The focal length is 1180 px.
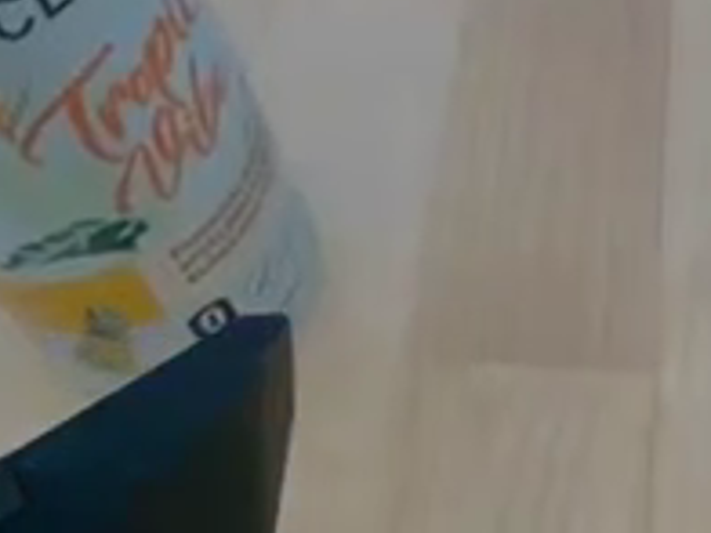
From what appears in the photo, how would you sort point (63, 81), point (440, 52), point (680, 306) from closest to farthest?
point (63, 81) < point (680, 306) < point (440, 52)

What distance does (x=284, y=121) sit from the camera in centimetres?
26.1

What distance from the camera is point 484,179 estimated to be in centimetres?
24.1

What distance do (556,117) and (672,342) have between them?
5.8cm

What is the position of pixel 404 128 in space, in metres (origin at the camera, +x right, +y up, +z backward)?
(0.011, 0.030, -0.252)

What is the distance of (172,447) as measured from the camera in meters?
0.082

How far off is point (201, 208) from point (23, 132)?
0.119 feet

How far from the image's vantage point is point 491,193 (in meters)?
0.238

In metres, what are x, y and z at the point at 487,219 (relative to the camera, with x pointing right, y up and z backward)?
(0.027, 0.010, -0.235)

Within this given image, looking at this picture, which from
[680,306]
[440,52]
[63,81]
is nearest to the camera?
[63,81]

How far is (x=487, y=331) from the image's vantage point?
22.2 centimetres

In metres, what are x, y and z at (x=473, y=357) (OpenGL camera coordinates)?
(0.022, -0.017, -0.220)

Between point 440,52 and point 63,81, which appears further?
point 440,52

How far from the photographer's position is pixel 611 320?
8.55 inches

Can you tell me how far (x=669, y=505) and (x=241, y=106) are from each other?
98 millimetres

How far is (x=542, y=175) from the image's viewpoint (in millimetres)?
238

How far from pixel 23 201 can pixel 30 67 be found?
0.024 m

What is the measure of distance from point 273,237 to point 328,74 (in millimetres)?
66

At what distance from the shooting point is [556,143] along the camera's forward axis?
24.2 centimetres

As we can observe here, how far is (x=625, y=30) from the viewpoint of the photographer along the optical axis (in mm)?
254

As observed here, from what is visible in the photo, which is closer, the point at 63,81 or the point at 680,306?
the point at 63,81

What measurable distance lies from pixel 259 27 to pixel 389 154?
0.177 feet
